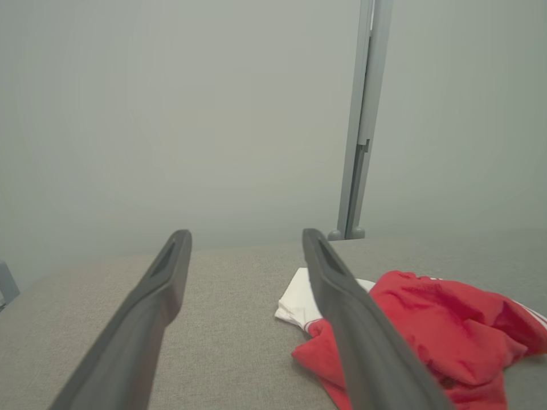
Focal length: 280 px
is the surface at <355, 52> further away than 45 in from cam No
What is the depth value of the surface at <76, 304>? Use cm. 35.7 cm
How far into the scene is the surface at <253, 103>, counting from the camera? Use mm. 670 mm
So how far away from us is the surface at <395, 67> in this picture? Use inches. 27.7 in
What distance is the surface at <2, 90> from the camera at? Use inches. 21.3 in
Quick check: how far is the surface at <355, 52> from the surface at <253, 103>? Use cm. 26.4 cm
